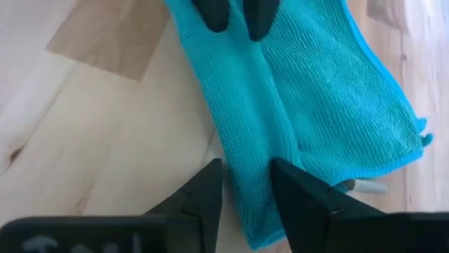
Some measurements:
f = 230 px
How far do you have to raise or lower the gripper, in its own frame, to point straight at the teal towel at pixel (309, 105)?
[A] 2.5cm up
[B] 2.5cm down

[A]

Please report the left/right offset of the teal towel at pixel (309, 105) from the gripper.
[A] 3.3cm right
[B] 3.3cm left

[A]

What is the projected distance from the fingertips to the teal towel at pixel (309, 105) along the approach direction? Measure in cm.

1.9cm

